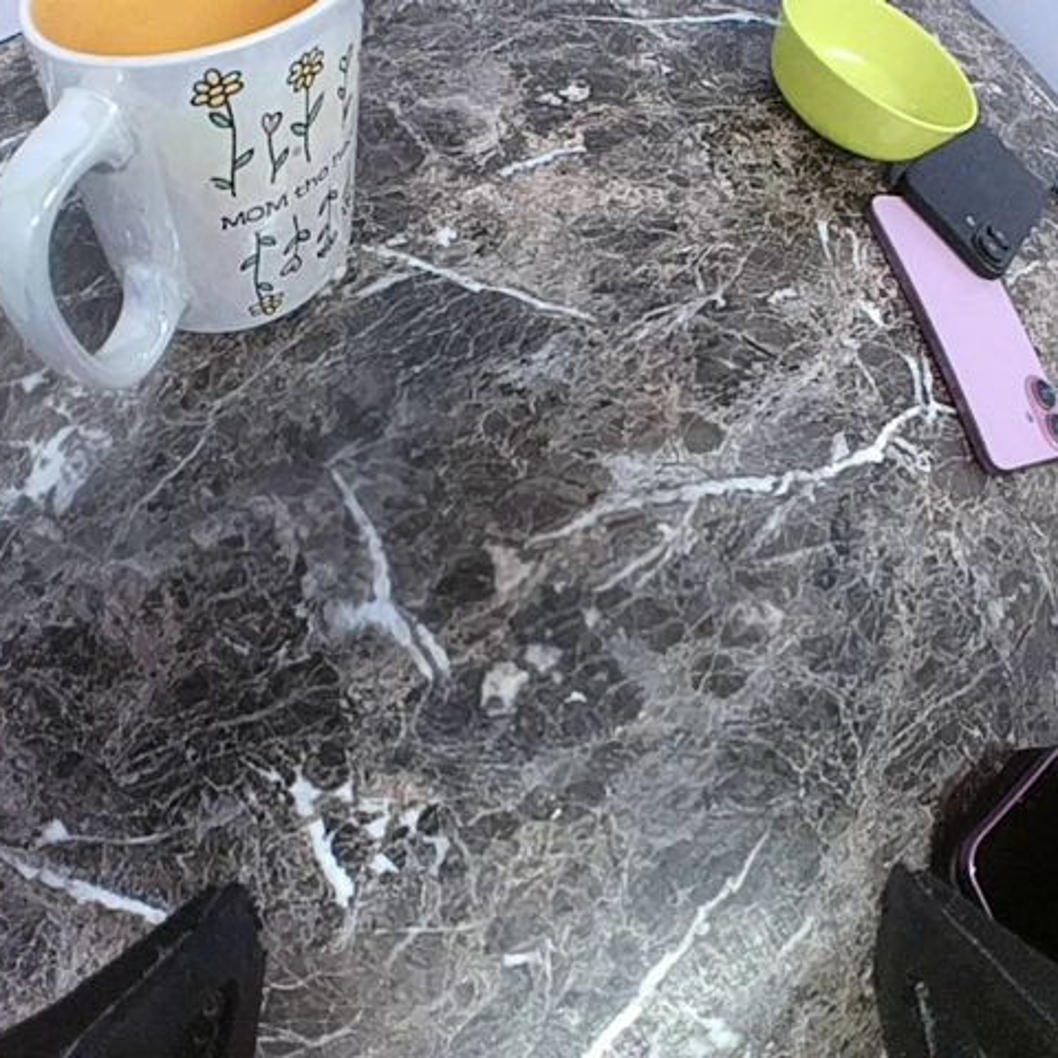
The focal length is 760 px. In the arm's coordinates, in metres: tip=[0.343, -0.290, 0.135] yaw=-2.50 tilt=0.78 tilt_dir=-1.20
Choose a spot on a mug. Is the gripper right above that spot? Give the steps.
Mug: pixel (201, 122)
Spot straight below the gripper: (461, 851)
Offset right in the image ~ -0.076 m
Offset up in the image ~ 0.153 m
Image right, in the arm's axes = (cos(yaw), sin(yaw)) = (cos(-2.50), sin(-2.50)) = (-0.801, -0.598)
Image up, in the arm's axes = (-sin(yaw), cos(yaw)) = (0.598, -0.801)
Move = offset right * image right + offset up * image up = -0.076 * (-0.801, -0.598) + 0.153 * (0.598, -0.801) = (0.152, -0.077) m
New position = tip + move = (0.343, -0.290) + (0.152, -0.077) = (0.495, -0.367) m
Distance to move = sqrt(0.152**2 + (-0.077)**2) = 0.170 m
Lined up (within 0.02 m)? 0.170 >= 0.02, so no
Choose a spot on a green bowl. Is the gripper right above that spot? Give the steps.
Green bowl: pixel (832, 78)
Spot straight below the gripper: (461, 851)
Offset right in the image ~ 0.144 m
Offset up in the image ~ 0.300 m
Image right, in the arm's axes = (cos(yaw), sin(yaw)) = (cos(-2.50), sin(-2.50)) = (-0.801, -0.598)
Image up, in the arm's axes = (-sin(yaw), cos(yaw)) = (0.598, -0.801)
Move = offset right * image right + offset up * image up = 0.144 * (-0.801, -0.598) + 0.300 * (0.598, -0.801) = (0.064, -0.326) m
New position = tip + move = (0.343, -0.290) + (0.064, -0.326) = (0.407, -0.616) m
Distance to move = sqrt(0.064**2 + (-0.326)**2) = 0.332 m
Lined up (within 0.02 m)? 0.332 >= 0.02, so no
